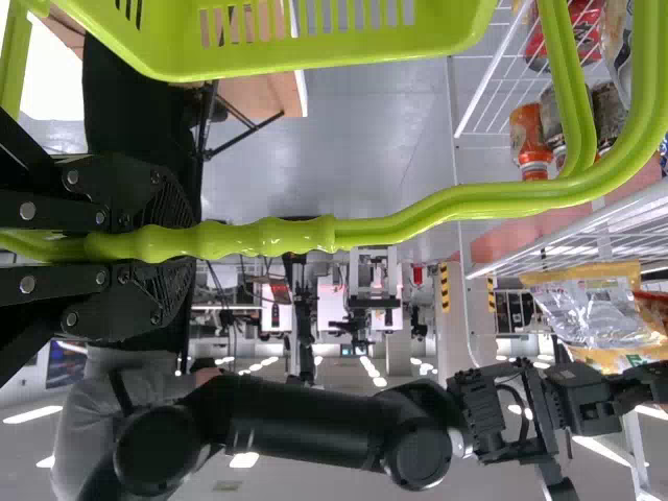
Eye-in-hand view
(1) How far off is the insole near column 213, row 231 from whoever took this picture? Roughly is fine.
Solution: I don't see the insole anywhere in the frame.
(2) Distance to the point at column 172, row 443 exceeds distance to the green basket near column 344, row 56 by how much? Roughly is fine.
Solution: Subtracting the depth of the green basket near column 344, row 56 from that of the point at column 172, row 443 gives 6 centimetres.
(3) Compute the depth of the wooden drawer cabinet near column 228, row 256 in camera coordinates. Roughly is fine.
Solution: I can't spot any wooden drawer cabinet.
